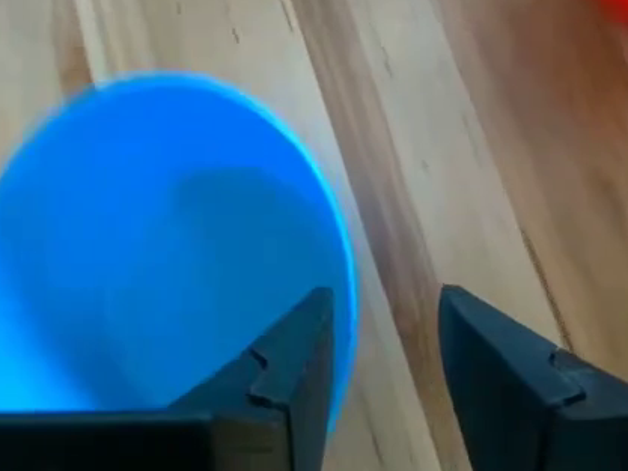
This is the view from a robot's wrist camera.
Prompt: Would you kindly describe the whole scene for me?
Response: A close-up view from above shows a bright blue bowl-like container on a wooden surface with light and dark planks. Two dark gripper fingers reach in from the bottom, one of them overlapping the container's rim. A bit of something red is visible in the top right corner.

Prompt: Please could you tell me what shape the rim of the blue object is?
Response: The rim is round.

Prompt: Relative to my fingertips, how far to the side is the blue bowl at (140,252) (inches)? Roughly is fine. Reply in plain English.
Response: It's 3 inches to the left.

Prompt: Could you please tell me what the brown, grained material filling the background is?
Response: A wooden surface

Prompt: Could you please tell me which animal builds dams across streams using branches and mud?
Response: The beaver

